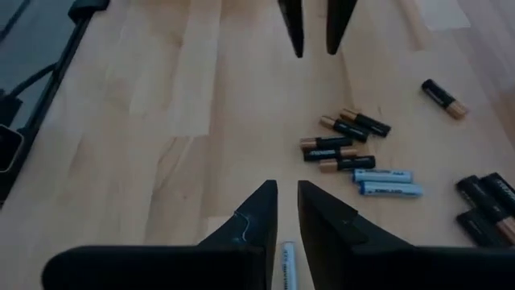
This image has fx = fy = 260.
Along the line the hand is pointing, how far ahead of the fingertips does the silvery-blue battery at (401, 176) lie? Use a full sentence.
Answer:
Ignoring sideways offset, the silvery-blue battery at (401, 176) is ahead of the fingertips along the approach axis by 8.0 centimeters.
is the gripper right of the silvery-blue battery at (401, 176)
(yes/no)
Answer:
no
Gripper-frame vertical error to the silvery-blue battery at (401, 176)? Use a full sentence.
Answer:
The TCP, moving up or down in gripper coordinates to center on the silvery-blue battery at (401, 176), needs to go 3.4 centimeters down.
